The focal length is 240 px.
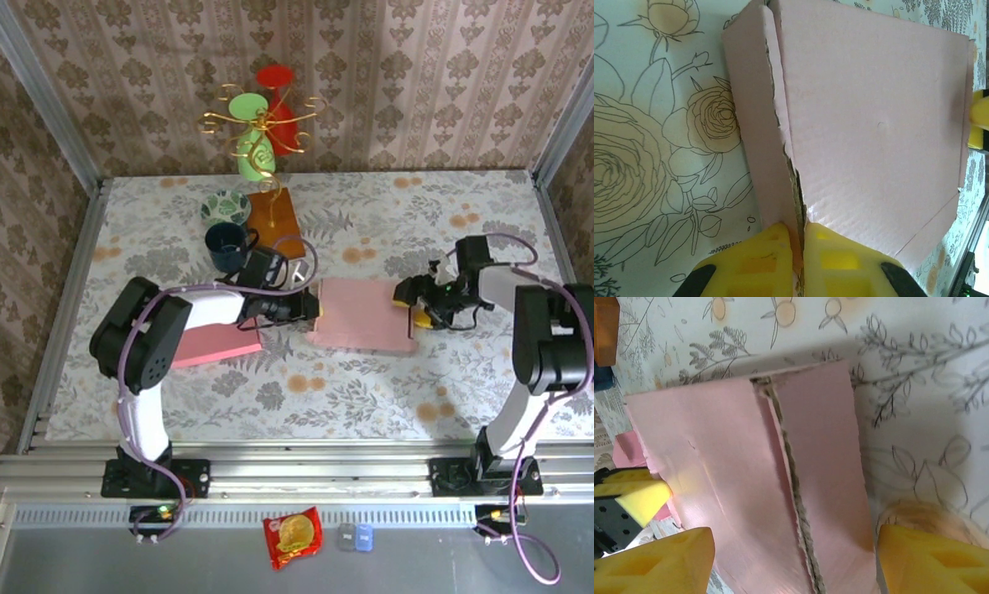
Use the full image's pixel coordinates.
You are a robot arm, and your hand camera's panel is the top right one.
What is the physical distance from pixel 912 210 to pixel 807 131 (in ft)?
0.380

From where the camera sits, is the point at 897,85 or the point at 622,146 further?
the point at 897,85

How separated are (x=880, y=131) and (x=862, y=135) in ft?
0.051

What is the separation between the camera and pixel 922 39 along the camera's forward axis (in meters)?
0.145

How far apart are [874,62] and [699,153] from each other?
0.087 metres

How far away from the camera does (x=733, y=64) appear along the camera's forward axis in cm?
8.8

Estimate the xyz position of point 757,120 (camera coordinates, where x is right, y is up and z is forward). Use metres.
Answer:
(-0.013, 0.010, 0.086)

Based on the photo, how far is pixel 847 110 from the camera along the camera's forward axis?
0.332 feet

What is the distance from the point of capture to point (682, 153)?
0.086m

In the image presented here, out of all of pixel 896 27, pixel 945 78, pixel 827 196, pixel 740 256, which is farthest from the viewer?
pixel 945 78

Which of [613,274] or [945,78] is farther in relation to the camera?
[945,78]

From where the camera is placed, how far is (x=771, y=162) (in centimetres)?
8.7

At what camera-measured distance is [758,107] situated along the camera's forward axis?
83 mm

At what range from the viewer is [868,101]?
0.365ft

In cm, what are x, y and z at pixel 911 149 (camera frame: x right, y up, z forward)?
(7.3, 0.0, 14.8)

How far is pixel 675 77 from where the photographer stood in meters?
0.083

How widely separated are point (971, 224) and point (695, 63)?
1.795 feet
